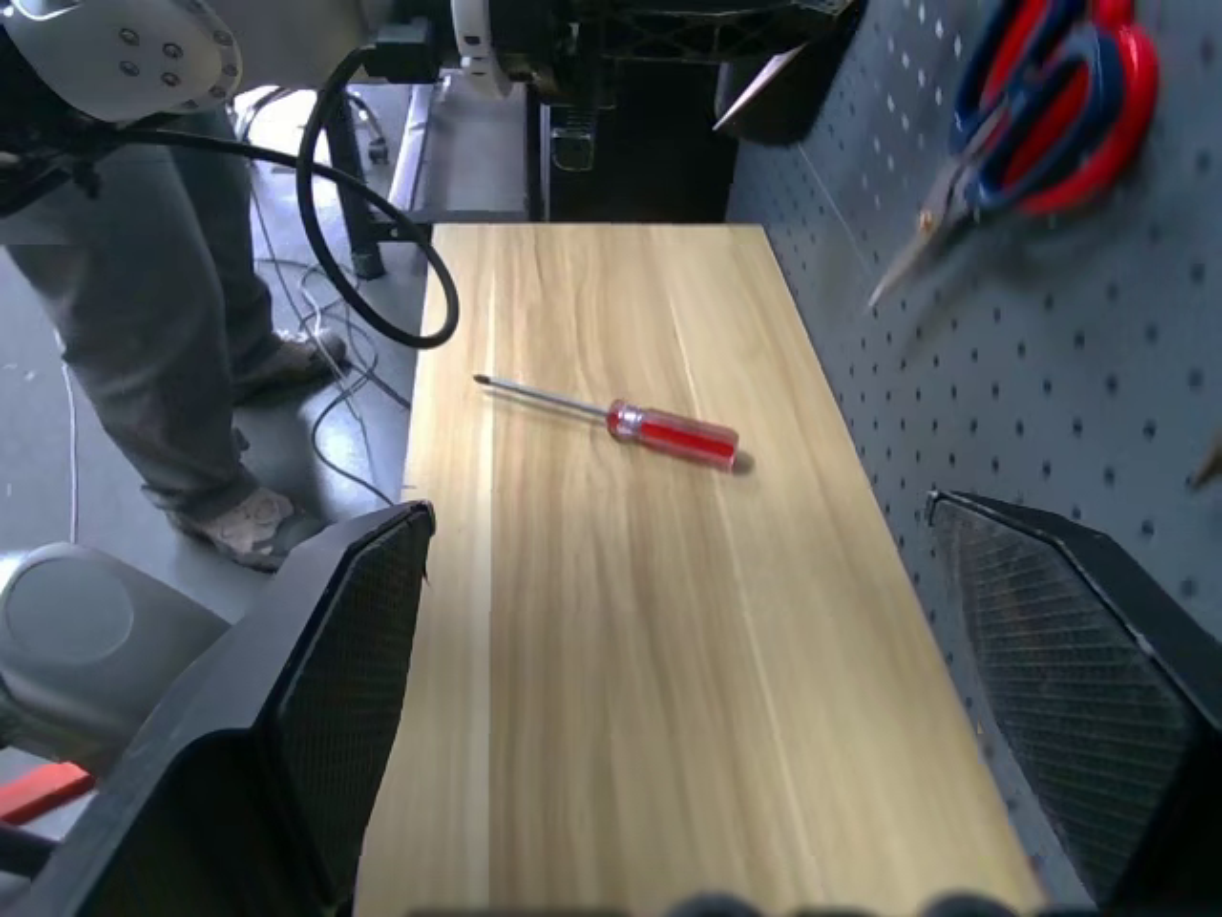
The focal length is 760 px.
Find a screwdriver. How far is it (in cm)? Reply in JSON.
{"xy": [673, 434], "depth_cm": 47.6}
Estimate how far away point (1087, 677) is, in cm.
7.1
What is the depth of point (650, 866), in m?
0.319
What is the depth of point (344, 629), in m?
0.073
